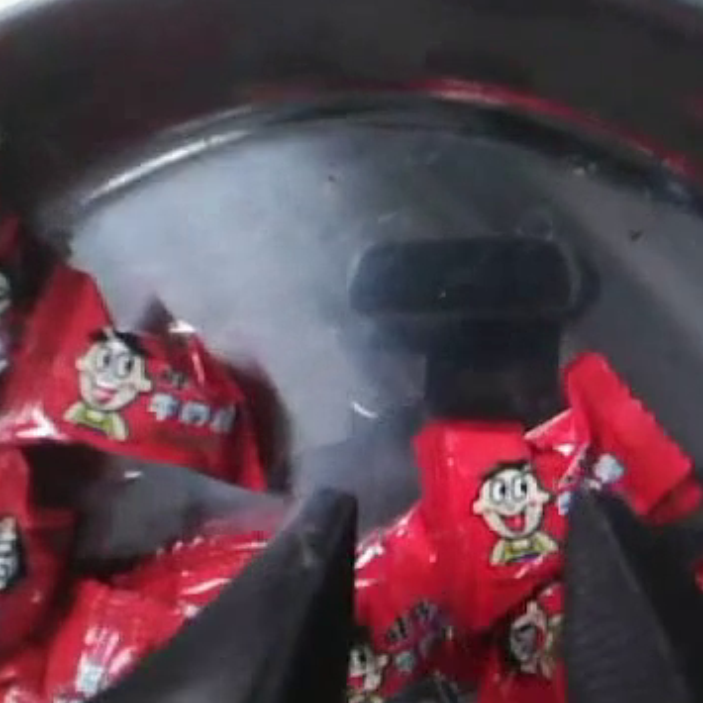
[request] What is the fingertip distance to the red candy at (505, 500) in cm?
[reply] 2.7cm
